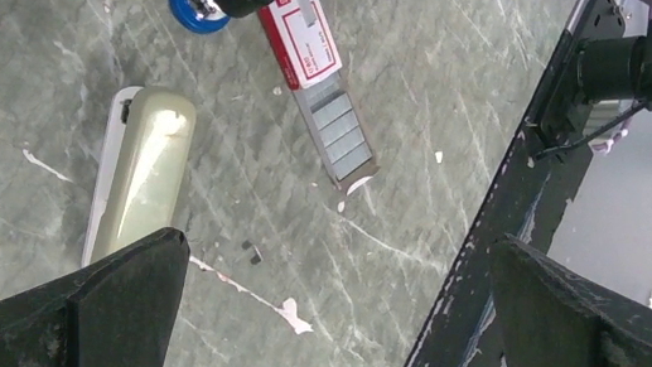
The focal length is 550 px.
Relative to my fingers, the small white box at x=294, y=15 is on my left.
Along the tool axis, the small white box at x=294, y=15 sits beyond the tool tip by 21 centimetres.
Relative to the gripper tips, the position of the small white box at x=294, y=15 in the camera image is higher.
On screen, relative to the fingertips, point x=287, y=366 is lower.
